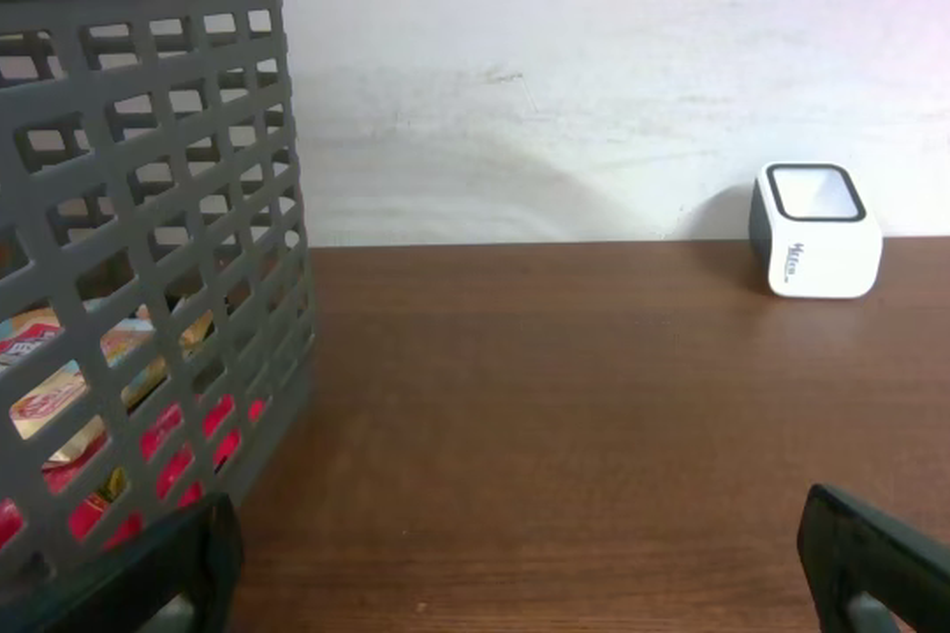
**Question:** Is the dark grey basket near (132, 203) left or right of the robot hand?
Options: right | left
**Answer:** left

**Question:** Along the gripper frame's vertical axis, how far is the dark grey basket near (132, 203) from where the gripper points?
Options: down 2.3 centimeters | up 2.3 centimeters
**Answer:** up 2.3 centimeters

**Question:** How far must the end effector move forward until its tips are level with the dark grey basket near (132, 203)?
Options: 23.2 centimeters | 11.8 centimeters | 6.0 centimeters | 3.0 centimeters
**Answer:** 11.8 centimeters

